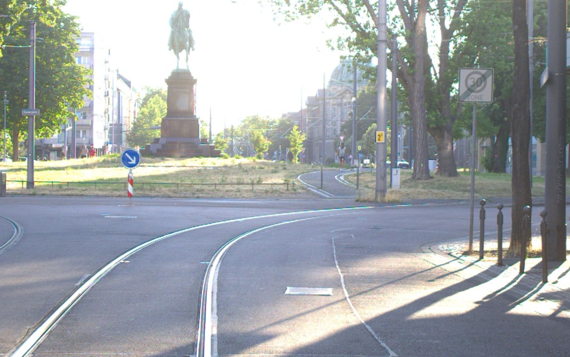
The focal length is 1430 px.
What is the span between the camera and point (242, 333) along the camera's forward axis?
1280cm

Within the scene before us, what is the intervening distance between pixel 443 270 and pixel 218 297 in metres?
5.84

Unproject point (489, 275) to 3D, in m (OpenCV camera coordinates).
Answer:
(2.90, 1.36, 20.39)

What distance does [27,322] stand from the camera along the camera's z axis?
13.1 m

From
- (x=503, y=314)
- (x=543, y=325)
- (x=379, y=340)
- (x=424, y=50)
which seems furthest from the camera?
(x=424, y=50)

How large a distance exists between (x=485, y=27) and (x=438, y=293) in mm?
53065

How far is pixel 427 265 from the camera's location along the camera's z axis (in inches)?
864

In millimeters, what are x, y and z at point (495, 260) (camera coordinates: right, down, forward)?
(3337, 1296, 22809)

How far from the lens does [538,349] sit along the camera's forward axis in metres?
12.1

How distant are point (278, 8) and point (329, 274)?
39458 millimetres

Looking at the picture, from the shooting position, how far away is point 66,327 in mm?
12982

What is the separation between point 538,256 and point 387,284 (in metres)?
2.99

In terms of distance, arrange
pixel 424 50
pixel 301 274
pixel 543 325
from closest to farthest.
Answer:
pixel 543 325 < pixel 301 274 < pixel 424 50

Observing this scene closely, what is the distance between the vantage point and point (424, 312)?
14.9m

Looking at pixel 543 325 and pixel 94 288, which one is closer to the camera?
pixel 543 325

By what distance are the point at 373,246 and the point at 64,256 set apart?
22.4 feet

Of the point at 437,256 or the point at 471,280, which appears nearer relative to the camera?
the point at 471,280

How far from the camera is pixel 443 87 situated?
70.9 metres

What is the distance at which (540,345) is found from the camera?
40.6 feet

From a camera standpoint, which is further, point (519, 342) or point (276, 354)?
point (519, 342)

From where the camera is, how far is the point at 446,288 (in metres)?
17.9

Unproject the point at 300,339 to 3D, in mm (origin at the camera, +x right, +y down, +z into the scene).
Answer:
(132, 1384, 12407)

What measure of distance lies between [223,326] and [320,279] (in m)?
5.65
